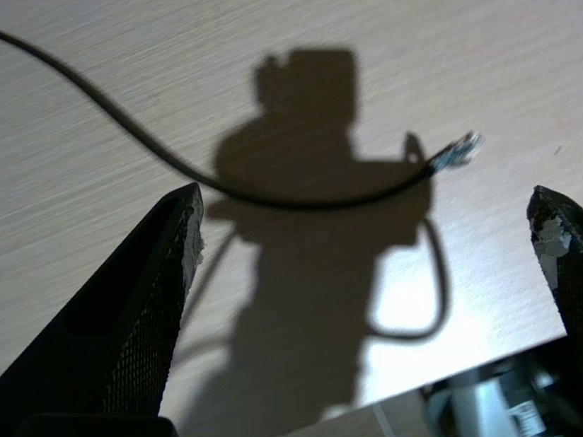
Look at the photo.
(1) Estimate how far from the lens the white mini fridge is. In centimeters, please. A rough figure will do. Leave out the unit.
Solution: White mini fridge not visible.
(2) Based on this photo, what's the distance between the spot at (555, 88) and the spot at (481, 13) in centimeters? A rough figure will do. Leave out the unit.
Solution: 8
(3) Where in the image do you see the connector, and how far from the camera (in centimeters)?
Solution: (455, 150), 32 cm
